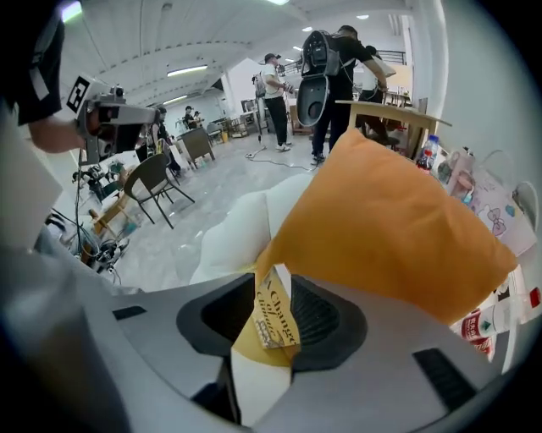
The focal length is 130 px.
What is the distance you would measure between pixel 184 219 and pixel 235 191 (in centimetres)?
63.1

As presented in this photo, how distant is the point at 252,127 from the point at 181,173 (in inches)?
130.44

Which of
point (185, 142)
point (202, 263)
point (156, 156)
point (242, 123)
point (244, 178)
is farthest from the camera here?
point (242, 123)

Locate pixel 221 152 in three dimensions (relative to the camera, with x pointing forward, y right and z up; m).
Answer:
(2.924, -1.238, 1.499)

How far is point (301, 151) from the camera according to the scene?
6.521 ft

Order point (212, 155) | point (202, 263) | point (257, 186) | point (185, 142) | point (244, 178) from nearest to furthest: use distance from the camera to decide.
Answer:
point (202, 263) < point (257, 186) < point (244, 178) < point (185, 142) < point (212, 155)

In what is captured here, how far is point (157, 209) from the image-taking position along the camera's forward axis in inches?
57.03

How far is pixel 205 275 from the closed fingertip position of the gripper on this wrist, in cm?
48.5

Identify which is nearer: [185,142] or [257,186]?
[257,186]

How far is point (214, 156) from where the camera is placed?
9.035 ft

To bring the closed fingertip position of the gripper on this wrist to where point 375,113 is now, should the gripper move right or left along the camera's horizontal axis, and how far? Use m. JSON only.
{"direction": "right", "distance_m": 0.706}

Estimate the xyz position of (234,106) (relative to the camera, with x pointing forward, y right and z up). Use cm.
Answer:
(391.4, -138.6, 400.0)

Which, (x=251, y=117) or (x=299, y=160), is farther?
(x=251, y=117)

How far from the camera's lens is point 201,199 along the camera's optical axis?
141.7cm

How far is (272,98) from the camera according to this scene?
5.485ft

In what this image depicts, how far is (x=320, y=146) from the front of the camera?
140.0cm

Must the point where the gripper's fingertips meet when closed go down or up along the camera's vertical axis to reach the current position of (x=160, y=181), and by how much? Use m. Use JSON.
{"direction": "up", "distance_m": 0.350}

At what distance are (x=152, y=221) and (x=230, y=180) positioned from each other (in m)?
1.118

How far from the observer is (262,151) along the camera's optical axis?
231.0 cm

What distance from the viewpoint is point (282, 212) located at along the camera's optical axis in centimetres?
45.6

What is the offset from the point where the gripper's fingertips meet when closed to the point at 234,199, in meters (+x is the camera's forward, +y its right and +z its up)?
(1.197, -0.377, 0.194)

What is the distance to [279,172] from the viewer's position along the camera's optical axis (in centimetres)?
156.0

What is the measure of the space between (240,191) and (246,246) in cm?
100.6

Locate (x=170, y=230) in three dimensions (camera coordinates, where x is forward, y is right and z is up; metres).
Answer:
(1.094, -1.007, -0.179)

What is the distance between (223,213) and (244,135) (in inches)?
158.43

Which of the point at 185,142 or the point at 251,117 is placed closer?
the point at 185,142

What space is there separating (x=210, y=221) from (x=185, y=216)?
38.4cm
